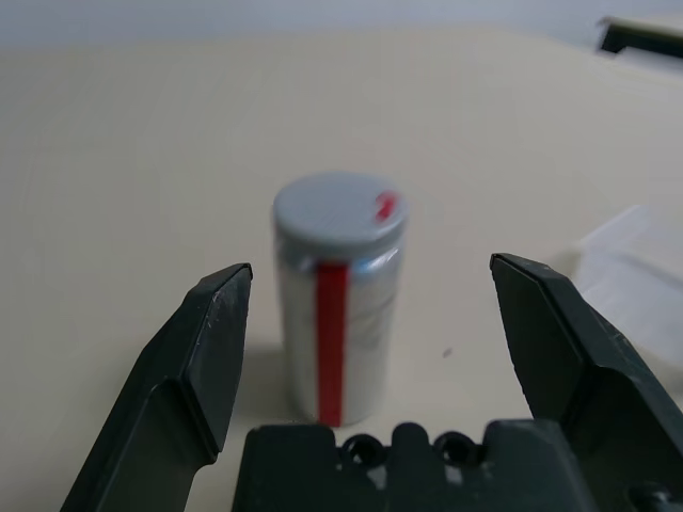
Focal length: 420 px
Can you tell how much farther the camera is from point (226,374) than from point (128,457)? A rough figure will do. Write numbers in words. thirty-three millimetres
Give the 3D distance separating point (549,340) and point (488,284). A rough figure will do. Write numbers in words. two hundred twenty-one millimetres
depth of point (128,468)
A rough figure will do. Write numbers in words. sixty-five millimetres
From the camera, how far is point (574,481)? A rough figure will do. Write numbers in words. fifty-five millimetres
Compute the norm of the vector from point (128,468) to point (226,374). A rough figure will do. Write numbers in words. thirty-five millimetres
